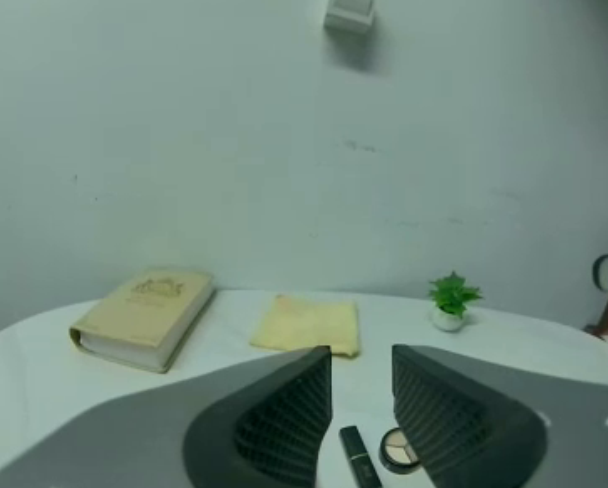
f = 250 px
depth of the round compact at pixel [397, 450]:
0.211 m
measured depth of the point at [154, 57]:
0.393 m
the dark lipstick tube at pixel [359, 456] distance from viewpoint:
0.205 m
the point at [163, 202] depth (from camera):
0.484 m
